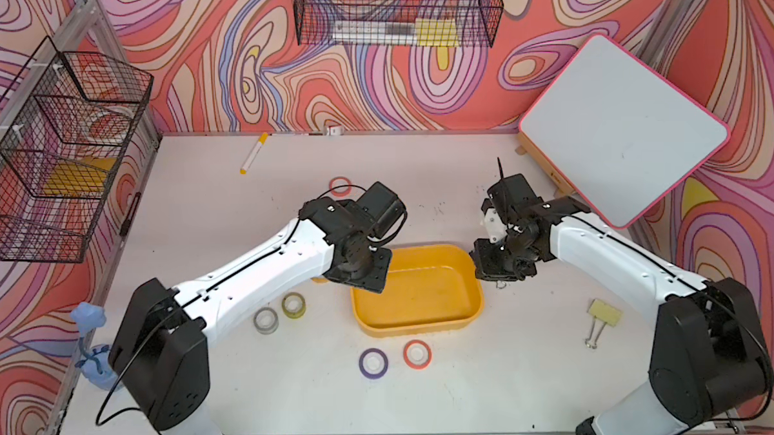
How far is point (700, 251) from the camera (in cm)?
92.9
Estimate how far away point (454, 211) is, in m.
1.076
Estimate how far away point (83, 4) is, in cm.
93.8
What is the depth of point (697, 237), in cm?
94.1
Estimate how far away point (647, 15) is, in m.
1.019
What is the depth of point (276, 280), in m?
0.506
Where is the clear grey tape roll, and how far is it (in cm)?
(265, 319), 90.7 cm
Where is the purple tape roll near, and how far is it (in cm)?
(373, 363), 85.7 cm
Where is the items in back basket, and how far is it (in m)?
(347, 31), 0.833 m
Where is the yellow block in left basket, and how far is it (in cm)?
(74, 175), 72.4 cm
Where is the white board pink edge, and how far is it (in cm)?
(626, 143), 97.8 cm
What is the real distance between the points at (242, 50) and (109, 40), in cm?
27.8
